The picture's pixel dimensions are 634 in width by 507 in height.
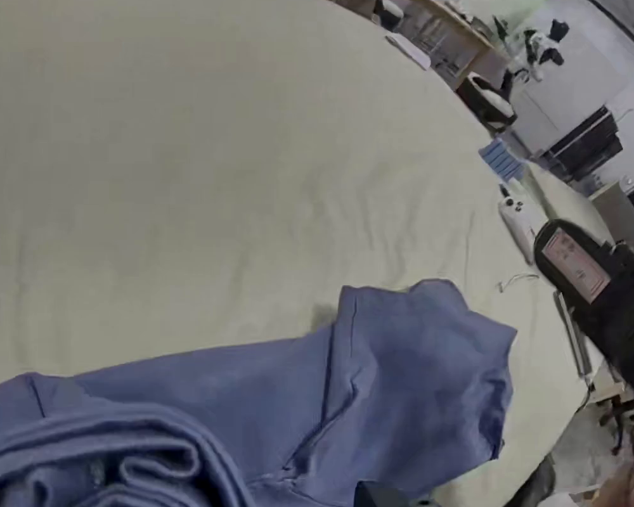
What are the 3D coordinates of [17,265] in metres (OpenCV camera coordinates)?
(-0.173, -0.002, 0.163)

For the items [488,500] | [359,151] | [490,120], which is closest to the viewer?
[488,500]

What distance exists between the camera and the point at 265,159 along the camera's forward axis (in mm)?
328

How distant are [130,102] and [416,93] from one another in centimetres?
62.8

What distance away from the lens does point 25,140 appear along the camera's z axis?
209 mm

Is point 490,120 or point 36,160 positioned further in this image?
point 490,120

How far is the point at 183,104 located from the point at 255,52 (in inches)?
8.20

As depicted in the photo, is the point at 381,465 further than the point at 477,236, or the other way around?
the point at 477,236

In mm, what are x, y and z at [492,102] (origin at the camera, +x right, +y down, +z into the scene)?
(1862, -1658, 3430)

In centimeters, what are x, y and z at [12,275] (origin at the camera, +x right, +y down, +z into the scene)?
(-17.3, 0.4, 15.8)

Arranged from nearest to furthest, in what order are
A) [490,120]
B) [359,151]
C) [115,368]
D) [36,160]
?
1. [115,368]
2. [36,160]
3. [359,151]
4. [490,120]

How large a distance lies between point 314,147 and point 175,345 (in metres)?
0.27

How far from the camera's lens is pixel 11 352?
0.452ft

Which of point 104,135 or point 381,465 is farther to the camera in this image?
point 104,135

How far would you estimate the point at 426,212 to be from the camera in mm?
436

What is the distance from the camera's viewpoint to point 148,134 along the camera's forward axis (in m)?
0.27

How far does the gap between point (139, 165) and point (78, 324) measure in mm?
135

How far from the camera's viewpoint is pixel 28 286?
0.16 m

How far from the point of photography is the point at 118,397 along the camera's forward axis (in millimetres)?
145

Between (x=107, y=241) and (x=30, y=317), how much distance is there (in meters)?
0.07

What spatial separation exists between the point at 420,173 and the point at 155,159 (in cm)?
35.4

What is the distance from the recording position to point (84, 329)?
6.56 inches

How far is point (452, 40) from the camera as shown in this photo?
403.3cm
